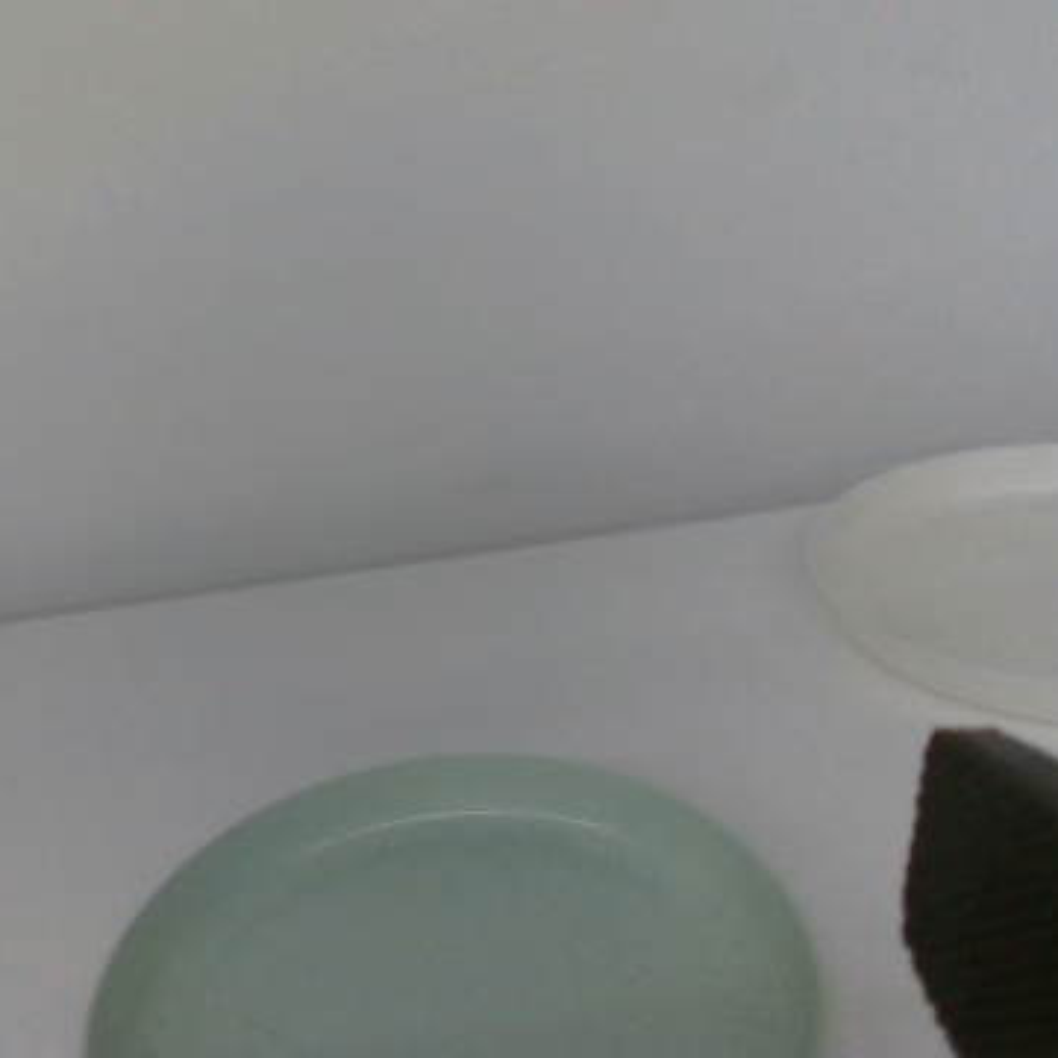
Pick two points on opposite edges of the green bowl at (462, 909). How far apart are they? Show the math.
Real span ≈ 18.2 cm
Opposite edges: (148, 906), (792, 906)
Apparent span = 792 − 148 = 644 px
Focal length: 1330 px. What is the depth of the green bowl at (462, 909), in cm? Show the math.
Distance from the camera = focal length × real span / apparent span = 1330 × 18.2 / 644 = 37.6 cm
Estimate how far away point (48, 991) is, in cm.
38.6
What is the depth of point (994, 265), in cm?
58.8
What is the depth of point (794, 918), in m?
0.36
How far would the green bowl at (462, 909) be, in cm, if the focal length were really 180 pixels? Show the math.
Distance from the camera = focal length × real span / apparent span = 180 × 18.2 / 644 = 5.1 cm
